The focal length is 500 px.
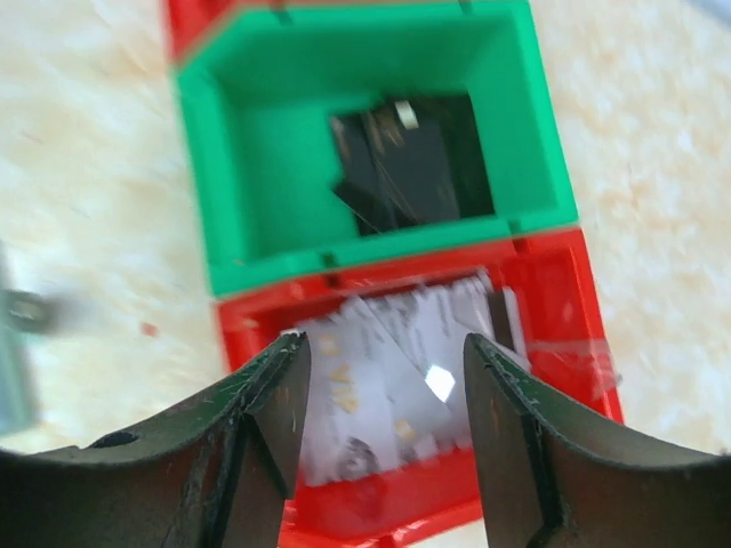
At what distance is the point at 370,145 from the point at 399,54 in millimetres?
53

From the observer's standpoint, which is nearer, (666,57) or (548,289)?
(548,289)

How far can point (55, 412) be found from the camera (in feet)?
0.87

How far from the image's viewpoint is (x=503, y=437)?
0.10 m

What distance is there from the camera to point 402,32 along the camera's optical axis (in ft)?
0.79

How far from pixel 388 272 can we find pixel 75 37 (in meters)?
0.23

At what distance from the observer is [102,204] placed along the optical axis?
280 mm

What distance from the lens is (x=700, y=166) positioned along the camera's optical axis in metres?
0.34

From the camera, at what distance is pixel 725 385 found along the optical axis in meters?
0.33

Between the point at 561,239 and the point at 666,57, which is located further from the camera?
the point at 666,57

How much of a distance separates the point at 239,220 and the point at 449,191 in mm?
125

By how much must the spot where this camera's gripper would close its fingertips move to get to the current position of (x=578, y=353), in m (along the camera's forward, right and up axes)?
(0.087, 0.099, -0.018)

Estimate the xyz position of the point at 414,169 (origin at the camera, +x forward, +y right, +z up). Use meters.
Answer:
(0.292, 0.029, 0.062)

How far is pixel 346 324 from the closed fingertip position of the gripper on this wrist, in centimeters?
13.0

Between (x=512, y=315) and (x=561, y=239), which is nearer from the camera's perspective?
(x=561, y=239)

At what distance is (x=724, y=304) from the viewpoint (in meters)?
0.33

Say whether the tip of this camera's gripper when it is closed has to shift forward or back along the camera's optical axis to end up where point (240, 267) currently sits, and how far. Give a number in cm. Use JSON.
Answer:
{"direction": "forward", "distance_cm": 8.7}

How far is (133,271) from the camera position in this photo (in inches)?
10.94

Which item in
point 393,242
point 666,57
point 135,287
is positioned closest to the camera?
point 393,242

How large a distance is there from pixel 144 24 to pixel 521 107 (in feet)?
0.73

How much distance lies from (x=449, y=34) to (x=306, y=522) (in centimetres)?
24.8

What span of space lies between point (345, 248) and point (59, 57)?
0.21 meters

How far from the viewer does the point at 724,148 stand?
0.35 meters

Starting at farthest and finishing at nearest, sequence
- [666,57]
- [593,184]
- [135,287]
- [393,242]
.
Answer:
1. [666,57]
2. [593,184]
3. [135,287]
4. [393,242]

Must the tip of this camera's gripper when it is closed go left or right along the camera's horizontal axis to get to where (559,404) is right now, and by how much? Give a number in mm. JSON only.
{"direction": "right", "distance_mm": 31}

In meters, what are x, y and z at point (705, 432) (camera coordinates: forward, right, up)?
(0.319, 0.232, -0.108)

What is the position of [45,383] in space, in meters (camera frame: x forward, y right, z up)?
(0.265, -0.166, -0.057)
